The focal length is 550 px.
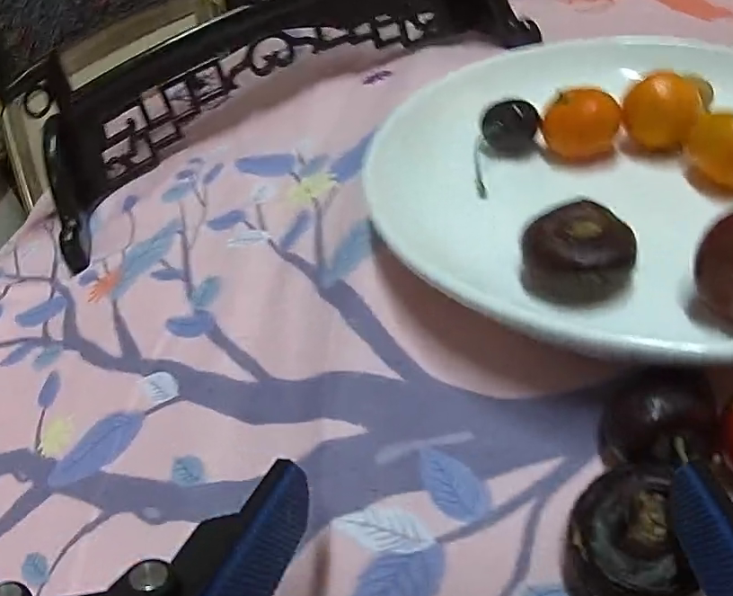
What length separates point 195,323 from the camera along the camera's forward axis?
246mm

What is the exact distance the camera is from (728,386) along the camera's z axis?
0.135 metres

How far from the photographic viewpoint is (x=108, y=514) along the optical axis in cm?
18.0

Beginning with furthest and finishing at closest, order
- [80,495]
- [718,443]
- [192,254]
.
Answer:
1. [192,254]
2. [80,495]
3. [718,443]

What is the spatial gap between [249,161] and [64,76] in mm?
168

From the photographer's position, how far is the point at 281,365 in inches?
8.13

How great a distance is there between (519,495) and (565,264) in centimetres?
7.3

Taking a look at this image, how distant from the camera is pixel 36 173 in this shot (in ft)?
3.827

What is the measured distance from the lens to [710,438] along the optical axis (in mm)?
115

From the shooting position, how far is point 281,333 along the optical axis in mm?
219

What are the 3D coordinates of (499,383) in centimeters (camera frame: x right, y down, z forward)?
(4.2, 2.7, 17.0)

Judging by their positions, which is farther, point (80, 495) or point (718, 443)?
point (80, 495)

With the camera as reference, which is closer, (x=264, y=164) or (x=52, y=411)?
(x=52, y=411)

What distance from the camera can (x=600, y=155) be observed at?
0.239 metres

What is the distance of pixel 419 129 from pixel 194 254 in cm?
13.6

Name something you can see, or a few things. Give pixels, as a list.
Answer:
- white oval plate [434, 251]

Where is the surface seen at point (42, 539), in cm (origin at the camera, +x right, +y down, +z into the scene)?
(-13.6, 9.2, 18.0)

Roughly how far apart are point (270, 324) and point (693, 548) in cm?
17.7
